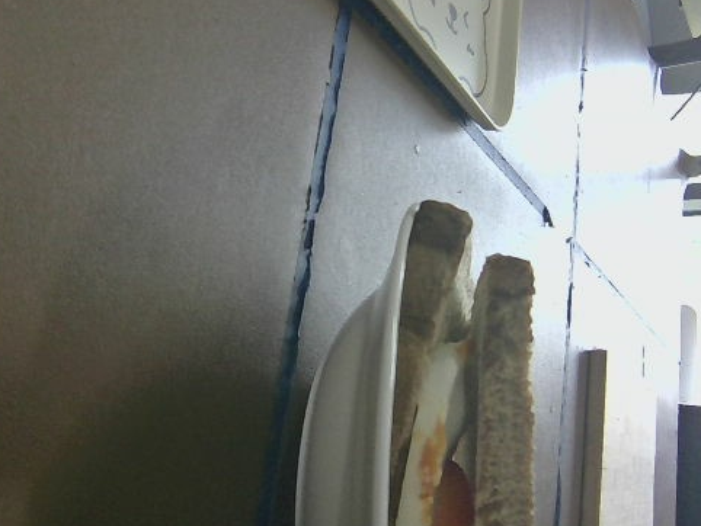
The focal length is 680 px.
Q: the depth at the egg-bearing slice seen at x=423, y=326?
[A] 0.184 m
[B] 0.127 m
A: [A] 0.184 m
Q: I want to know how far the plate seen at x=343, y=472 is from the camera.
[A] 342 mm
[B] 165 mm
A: [B] 165 mm
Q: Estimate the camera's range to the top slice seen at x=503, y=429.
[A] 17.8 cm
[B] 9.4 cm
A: [A] 17.8 cm
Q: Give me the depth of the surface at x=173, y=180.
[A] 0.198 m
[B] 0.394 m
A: [A] 0.198 m
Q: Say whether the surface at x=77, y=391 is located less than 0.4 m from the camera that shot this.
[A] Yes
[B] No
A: [A] Yes
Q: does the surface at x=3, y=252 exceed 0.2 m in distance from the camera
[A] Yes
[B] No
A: [B] No
